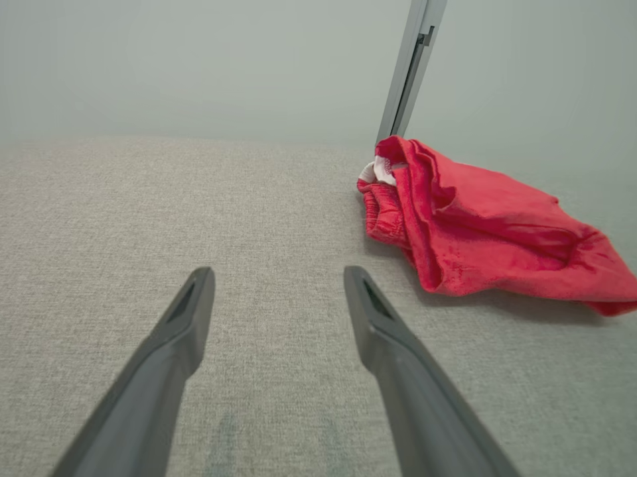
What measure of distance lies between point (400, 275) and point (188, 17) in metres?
0.604

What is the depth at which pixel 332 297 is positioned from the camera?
208 mm

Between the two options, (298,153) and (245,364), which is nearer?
(245,364)

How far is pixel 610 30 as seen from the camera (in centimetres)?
69.4

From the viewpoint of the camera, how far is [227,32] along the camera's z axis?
0.586m

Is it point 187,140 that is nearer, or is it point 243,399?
point 243,399

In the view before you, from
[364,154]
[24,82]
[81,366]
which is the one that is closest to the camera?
[81,366]

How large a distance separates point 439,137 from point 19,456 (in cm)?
85.0

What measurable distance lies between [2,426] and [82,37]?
675mm

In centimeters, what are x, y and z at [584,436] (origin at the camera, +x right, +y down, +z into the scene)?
(13.5, 10.1, 16.8)

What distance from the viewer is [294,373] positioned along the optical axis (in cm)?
16.6

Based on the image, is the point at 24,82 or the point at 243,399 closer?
the point at 243,399

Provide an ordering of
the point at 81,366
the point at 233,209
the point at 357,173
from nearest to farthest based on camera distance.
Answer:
the point at 81,366 → the point at 233,209 → the point at 357,173

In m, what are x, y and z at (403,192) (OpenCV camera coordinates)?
(0.058, -0.032, 0.234)

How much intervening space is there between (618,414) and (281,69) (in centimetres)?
66.9

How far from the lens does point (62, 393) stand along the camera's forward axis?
13.8 centimetres

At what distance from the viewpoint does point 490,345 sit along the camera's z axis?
0.649 ft

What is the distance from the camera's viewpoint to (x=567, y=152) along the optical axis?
848 mm

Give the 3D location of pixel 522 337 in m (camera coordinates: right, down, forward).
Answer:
(0.123, 0.060, 0.206)

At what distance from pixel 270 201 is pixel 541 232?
198 millimetres

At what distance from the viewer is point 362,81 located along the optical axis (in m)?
0.681

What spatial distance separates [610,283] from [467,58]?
2.112ft

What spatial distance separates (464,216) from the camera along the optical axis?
20.3 centimetres
